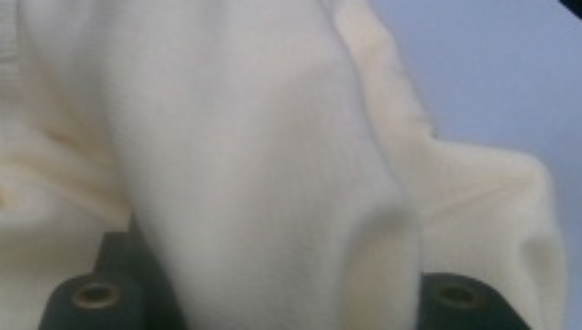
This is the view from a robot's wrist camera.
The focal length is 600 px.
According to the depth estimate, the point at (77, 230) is 11 centimeters from the camera.
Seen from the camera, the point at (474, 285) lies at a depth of 8 centimeters.
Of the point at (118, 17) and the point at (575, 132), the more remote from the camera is the point at (575, 132).
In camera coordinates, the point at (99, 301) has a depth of 7 centimeters.
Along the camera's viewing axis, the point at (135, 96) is 8 centimeters out.
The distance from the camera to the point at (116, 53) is 9 centimeters.
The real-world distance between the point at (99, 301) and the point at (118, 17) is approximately 4 centimeters.
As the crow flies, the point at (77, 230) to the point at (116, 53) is 4 centimeters.
